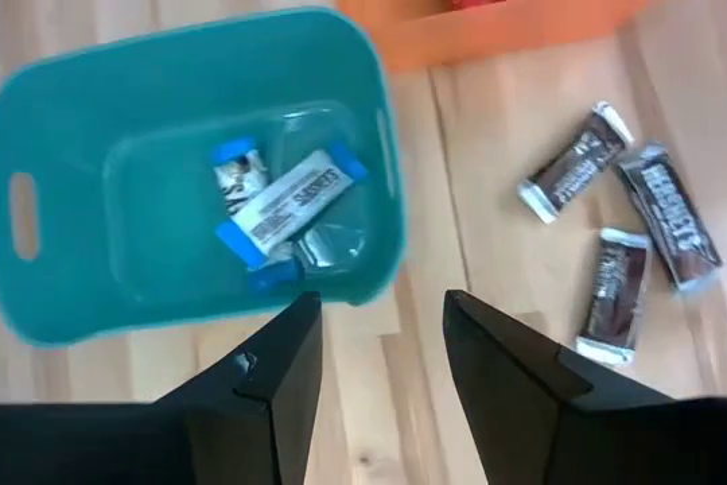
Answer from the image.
**Drag the dark brown candy bar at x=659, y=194 horizontally toward the nearest side edge of the frame. Which of its sides is at the back, right or left?**
left

**To tow the dark brown candy bar further from the centre of the photo, which side of it should the rope be tied to, right or left?**
right

